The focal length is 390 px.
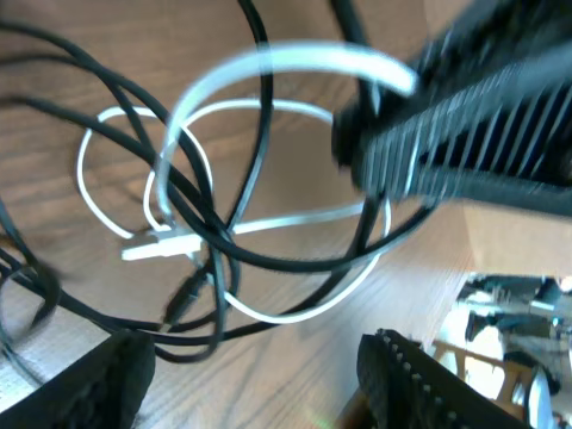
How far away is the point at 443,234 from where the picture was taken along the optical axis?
0.782 meters

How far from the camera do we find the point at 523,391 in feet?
5.940

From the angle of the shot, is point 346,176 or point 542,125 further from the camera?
point 346,176

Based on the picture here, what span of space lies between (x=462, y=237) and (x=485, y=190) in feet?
2.743

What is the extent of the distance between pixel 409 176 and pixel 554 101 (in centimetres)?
3.7

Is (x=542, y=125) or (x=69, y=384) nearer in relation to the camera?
(x=69, y=384)

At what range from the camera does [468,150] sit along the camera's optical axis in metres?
0.098

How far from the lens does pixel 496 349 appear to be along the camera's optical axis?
2.252 m

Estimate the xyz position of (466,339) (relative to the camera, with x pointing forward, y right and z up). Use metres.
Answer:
(2.334, 1.050, -0.729)

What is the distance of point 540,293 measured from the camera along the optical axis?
2129 millimetres

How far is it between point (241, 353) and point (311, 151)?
0.238m

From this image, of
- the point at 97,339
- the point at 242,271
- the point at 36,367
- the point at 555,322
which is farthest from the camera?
the point at 555,322

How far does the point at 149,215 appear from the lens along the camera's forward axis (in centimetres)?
29.7

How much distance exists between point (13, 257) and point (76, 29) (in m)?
0.163

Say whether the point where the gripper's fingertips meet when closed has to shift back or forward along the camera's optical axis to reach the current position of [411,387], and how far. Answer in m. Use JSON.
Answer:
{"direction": "back", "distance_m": 0.020}

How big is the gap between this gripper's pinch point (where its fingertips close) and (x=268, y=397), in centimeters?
33.2

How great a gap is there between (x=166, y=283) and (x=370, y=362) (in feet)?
0.789

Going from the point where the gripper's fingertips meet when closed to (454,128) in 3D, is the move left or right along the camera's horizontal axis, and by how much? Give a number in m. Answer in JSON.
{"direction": "right", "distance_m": 0.045}

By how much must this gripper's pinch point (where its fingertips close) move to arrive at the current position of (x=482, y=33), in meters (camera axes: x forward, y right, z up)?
(0.001, 0.055, 0.077)

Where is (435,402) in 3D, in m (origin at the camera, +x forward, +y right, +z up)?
(0.067, 0.025, -0.032)

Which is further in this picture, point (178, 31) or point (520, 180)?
point (178, 31)

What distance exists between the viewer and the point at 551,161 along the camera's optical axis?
10.4 cm

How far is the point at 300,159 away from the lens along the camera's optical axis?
0.445m

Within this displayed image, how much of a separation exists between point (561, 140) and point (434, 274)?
2.225 feet

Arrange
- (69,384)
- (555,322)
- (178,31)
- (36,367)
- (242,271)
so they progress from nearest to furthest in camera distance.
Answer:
(69,384) < (36,367) < (178,31) < (242,271) < (555,322)

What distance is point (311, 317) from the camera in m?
0.448

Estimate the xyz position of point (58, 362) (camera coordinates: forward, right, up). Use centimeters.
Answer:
(24.2, -14.9, -9.8)
